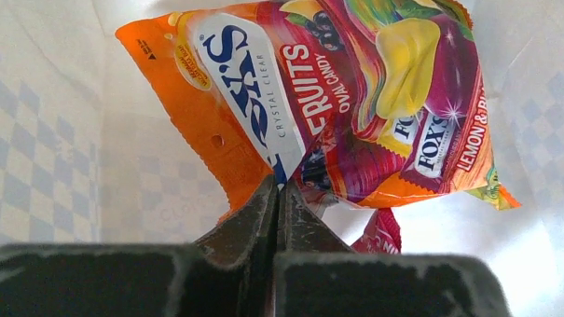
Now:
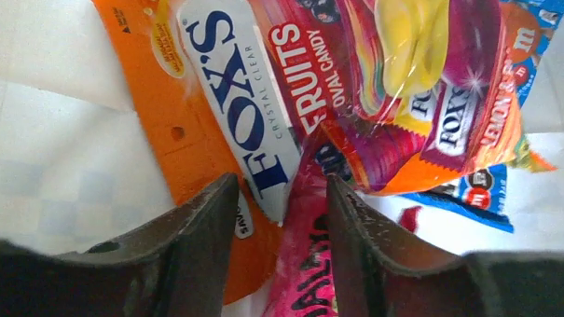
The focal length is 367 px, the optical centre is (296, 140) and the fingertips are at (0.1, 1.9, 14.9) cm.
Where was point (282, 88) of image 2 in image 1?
[290, 95]
